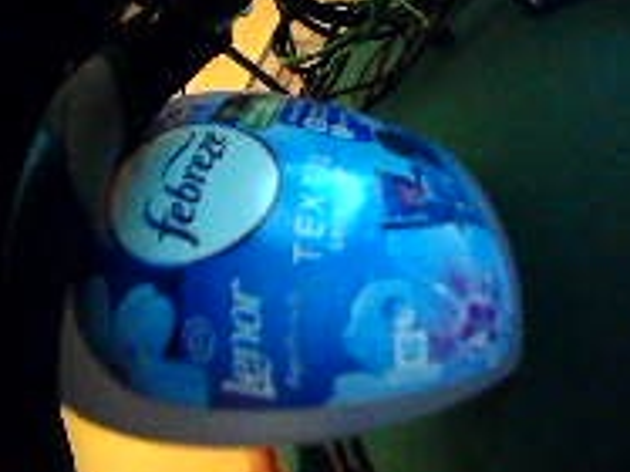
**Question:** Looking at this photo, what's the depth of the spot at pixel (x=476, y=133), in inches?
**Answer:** 3.9 in

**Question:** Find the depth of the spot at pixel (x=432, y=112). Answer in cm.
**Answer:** 14.1 cm

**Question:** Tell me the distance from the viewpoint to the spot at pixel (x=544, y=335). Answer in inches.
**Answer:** 2.0 in

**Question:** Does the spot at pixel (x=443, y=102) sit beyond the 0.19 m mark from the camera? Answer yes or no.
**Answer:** no

